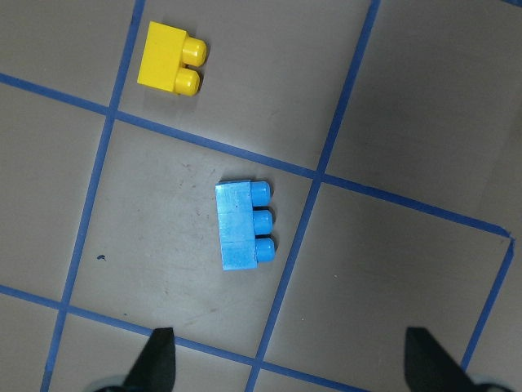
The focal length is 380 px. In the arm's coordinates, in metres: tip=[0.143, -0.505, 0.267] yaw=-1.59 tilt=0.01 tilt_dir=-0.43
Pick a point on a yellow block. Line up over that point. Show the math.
Yellow block: pixel (171, 49)
Spot straight below the gripper: (274, 223)
Gap right in the image ≈ -0.102 m
Gap up in the image ≈ 0.185 m
Image right, in the arm's axes = (cos(yaw), sin(yaw)) = (cos(-1.59), sin(-1.59)) = (-0.019, -1.000)
Image up, in the arm's axes = (-sin(yaw), cos(yaw)) = (1.000, -0.019)
Move = gap right · image right + gap up · image up = -0.102 · (-0.019, -1.000) + 0.185 · (1.000, -0.019) = (0.187, 0.098) m
Goal = tip + move = (0.143, -0.505) + (0.187, 0.098) = (0.330, -0.407) m
Distance to move = √(0.187² + 0.098²) = 0.211 m
Lined up before moving (within 0.02 m)? 0.211 ≥ 0.02, so no
